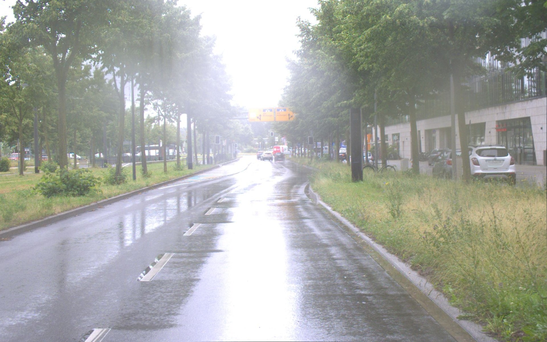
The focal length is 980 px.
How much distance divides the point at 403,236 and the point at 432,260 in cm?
199

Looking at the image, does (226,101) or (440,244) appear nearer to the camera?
(440,244)

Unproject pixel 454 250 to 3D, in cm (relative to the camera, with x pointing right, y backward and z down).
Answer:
(205, -1090, 92)

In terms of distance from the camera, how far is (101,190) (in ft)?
91.5

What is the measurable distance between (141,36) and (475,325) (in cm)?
3097

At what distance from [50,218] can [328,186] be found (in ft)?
50.0

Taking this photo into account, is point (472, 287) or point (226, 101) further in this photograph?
point (226, 101)

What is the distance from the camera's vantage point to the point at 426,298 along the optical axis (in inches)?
468

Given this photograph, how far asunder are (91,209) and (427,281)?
14.3 meters

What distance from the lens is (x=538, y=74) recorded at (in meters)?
17.5

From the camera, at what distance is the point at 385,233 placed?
1571 centimetres

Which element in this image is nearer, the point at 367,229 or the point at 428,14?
the point at 367,229

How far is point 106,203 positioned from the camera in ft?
85.6

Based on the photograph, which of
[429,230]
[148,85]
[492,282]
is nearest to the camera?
[492,282]

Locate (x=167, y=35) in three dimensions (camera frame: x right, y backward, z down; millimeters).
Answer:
(-4101, -38632, -5197)

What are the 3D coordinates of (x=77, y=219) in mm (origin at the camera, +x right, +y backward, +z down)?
(-4019, -20191, 1069)

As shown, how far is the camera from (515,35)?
2956 centimetres

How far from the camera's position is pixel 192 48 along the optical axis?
48092mm

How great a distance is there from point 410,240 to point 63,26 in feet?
52.8

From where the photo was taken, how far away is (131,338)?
7.88m

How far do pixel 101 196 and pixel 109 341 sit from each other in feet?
62.7

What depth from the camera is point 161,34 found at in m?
38.0

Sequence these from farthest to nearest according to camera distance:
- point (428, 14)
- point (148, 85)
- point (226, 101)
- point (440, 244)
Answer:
point (226, 101), point (148, 85), point (428, 14), point (440, 244)
